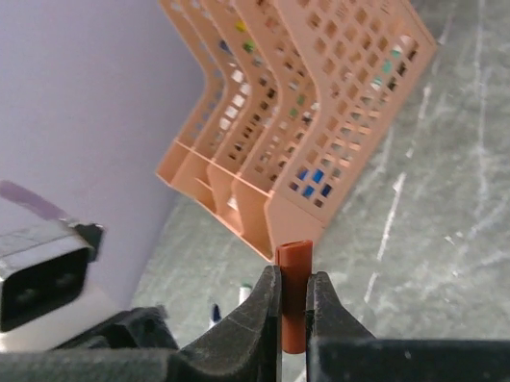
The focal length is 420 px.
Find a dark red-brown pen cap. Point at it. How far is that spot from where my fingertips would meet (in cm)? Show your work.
Where the fingertips would meet: pixel (302, 281), depth ~ 14.9 cm
Dark red-brown pen cap: pixel (293, 284), depth ~ 14.0 cm
Ahead = object depth - fingertip depth = 14.0 - 14.9 = -0.9 cm
Right of the fingertips ~ -0.2 cm
Down from the fingertips ~ 0.0 cm
Straight-line distance = sqrt(ahead**2 + right**2 + down**2) = sqrt((-0.9)**2 + (-0.2)**2 + 0.0**2) = 0.9 cm
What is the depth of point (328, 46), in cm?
41.1
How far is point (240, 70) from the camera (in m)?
0.612
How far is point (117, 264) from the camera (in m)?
0.745
